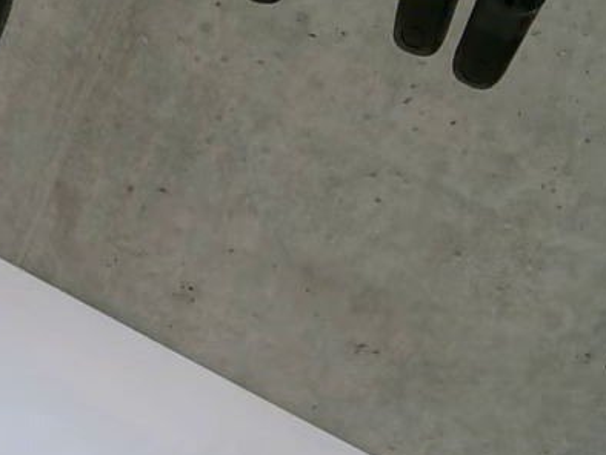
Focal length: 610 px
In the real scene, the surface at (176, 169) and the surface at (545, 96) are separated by 39.3 cm, point to point.
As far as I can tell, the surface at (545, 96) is 62.3 cm from the camera.
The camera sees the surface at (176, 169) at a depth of 67.9 cm.
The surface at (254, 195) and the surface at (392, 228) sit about 15.4 cm from each other.
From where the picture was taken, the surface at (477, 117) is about 63.4 cm away.
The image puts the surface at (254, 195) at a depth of 67.4 cm.
